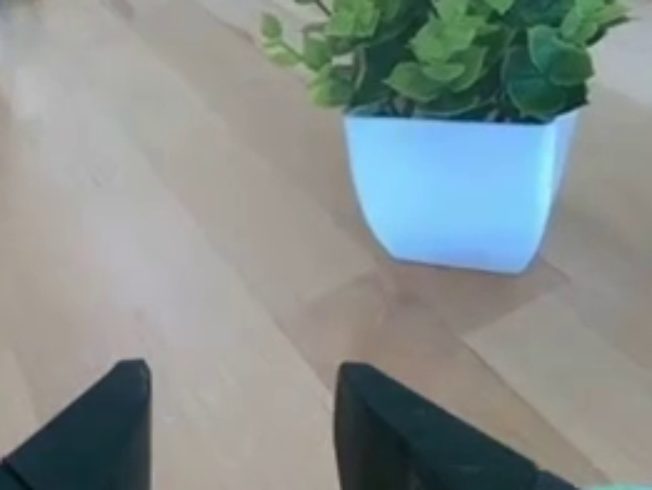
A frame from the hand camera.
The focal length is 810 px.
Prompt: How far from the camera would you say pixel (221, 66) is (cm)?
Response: 45.7

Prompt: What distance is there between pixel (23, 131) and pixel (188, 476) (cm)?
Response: 26.4

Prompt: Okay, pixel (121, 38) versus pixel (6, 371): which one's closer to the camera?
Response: pixel (6, 371)

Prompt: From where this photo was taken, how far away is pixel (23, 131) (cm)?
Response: 43.5

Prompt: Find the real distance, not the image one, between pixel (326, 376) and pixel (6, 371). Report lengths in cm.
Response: 12.1

